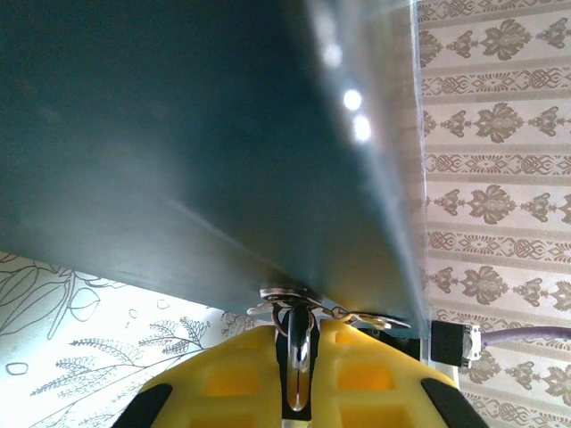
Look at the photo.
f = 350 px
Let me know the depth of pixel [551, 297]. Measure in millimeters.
Its depth is about 563mm.

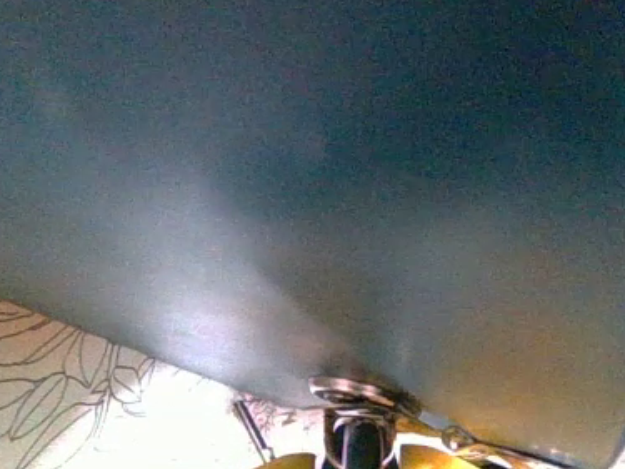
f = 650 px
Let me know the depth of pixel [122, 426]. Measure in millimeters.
Its depth is about 108mm.

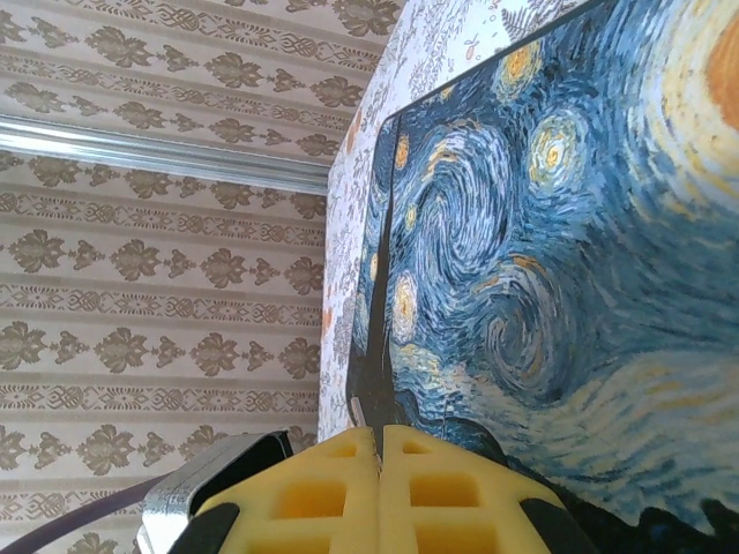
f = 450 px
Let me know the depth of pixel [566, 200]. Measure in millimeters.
Its depth is about 94mm.

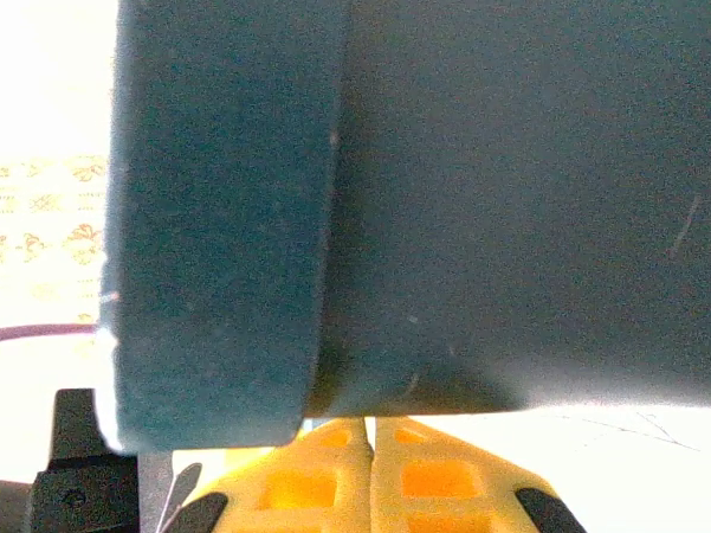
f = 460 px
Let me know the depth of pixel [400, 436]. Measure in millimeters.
Its depth is about 80mm.

